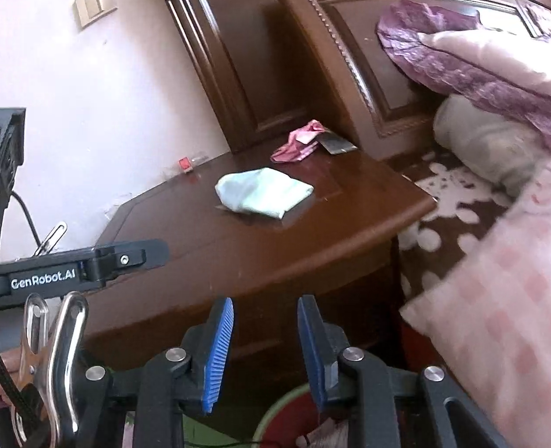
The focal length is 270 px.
Out of the point at (266,247) and the headboard at (311,47), closest to the camera is the point at (266,247).
The direct distance between the point at (183,198) and the point at (320,184) works out to 22.6 cm.
The distance from the camera to the point at (320,184) is 29.2 cm.
Relative to the camera, the point at (149,250) sits at a depth of 16.4 cm.
In this image, the depth of the point at (183,198) is roughly 40.9 cm.
The distance from the camera to the point at (323,243) is 21.2 cm.
Looking through the camera, the point at (417,46) is about 32.2 cm away.
The estimated depth of the point at (100,144) from the camera is 47.8 cm.
